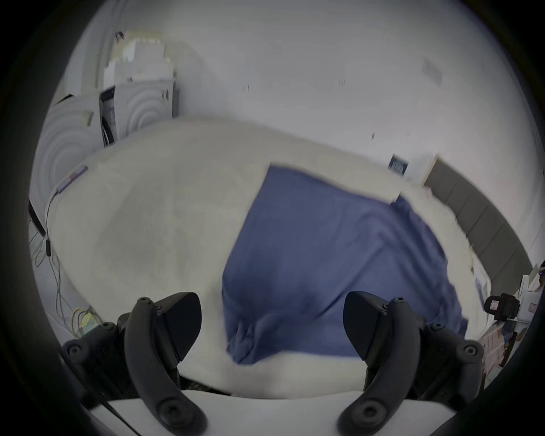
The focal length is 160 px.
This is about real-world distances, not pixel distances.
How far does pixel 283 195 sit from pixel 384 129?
1.13 meters

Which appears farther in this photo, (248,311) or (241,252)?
(241,252)

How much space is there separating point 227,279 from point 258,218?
13.2 centimetres

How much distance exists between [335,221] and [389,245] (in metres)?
0.15

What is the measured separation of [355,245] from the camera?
29.2cm

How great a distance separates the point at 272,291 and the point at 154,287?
16.0cm

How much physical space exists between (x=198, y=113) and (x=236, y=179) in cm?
117.3

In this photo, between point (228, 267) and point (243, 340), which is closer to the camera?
point (243, 340)

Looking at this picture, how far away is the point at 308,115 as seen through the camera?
96.5cm

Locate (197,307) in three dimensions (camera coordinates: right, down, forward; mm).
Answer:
(-53, 62, 94)

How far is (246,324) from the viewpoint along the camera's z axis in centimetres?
16.1

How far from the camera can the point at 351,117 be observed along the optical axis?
2.963 ft

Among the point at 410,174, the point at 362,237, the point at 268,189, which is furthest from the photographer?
the point at 410,174

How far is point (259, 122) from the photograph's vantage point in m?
1.06

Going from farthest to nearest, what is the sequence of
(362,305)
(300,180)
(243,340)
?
(300,180)
(243,340)
(362,305)

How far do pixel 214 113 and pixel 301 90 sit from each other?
69.2 centimetres

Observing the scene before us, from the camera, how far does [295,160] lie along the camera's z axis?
21.68 inches

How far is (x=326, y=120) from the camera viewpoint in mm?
961

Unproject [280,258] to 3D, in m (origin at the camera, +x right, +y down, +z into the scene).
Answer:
(0.011, 0.062, 0.243)

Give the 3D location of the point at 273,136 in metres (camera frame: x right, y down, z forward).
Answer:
(0.001, -0.428, 0.777)

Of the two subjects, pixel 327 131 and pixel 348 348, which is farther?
pixel 327 131

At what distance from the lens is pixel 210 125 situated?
30.88 inches

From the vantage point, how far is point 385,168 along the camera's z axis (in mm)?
951
